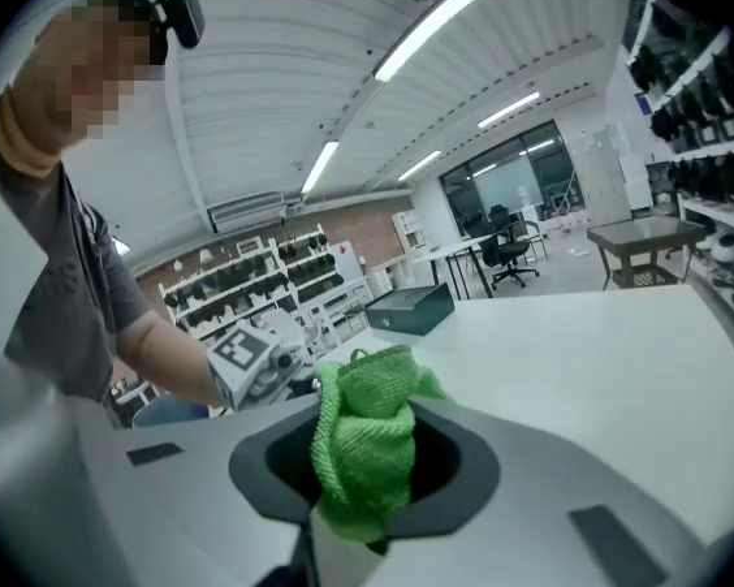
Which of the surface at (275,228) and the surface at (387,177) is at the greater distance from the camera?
The surface at (387,177)

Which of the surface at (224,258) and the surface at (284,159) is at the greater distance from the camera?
The surface at (224,258)

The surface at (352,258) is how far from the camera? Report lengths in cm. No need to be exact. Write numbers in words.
Four hundred fifteen centimetres

